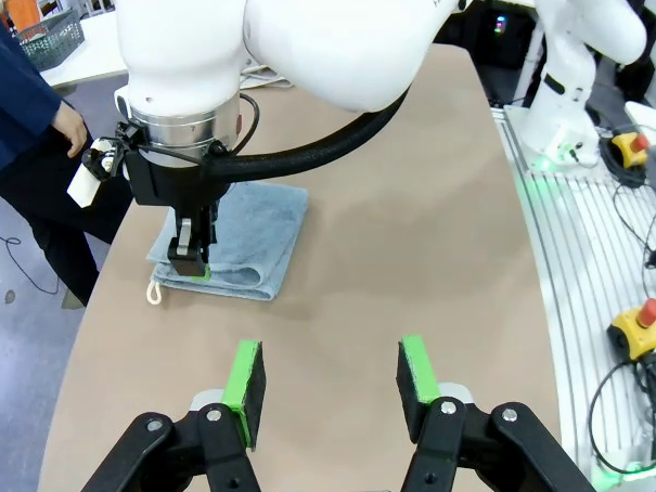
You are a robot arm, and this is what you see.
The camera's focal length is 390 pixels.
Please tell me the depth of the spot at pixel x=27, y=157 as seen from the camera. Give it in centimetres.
67.8 centimetres.
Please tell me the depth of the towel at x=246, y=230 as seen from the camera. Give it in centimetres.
52.4 centimetres.
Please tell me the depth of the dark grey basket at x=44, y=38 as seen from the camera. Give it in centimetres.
90.8 centimetres.
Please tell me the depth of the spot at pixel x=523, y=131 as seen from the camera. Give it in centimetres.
81.7 centimetres.
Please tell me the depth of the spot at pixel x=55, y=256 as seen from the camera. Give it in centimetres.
101.8 centimetres.
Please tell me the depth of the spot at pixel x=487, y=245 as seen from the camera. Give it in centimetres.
49.9 centimetres.
